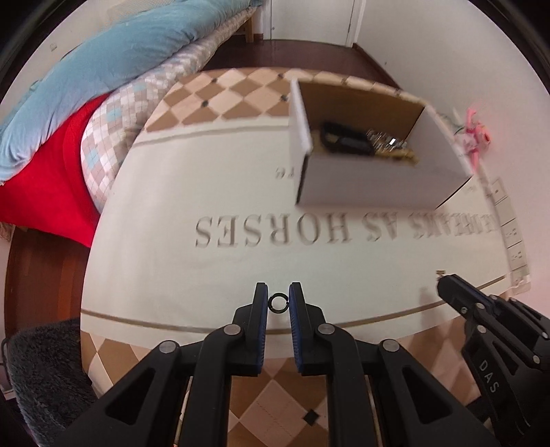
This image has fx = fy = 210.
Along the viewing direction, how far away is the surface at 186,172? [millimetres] Approx. 213 millimetres
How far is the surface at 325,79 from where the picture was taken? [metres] Approx. 0.303 metres
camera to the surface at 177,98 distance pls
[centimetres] Approx. 27.6 centimetres
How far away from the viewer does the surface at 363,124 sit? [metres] Approx. 0.229 metres
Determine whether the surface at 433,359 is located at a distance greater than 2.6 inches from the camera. Yes
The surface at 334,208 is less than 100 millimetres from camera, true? No
